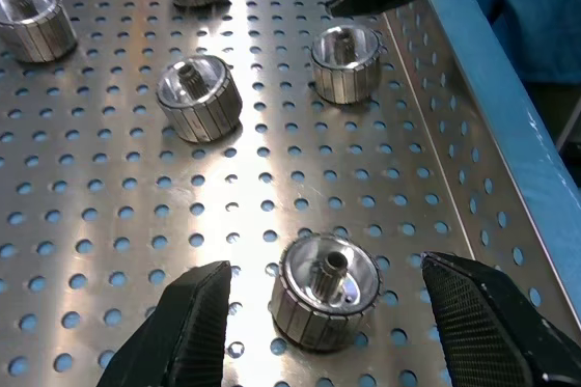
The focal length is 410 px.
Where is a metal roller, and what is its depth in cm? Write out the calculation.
Position in the image: (327, 284)
Opposite edges: (304, 348), (343, 238)
Size in pixels = √((343 - 304)² + (348 - 238)²) = 117 px
Physical size ≈ 4.0 cm
Depth = focal length · physical size / size in pixels = 410 · 4.0 / 117 = 14.0 cm
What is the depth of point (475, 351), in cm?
7.6
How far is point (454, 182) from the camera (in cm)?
18.9
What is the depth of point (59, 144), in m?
0.206
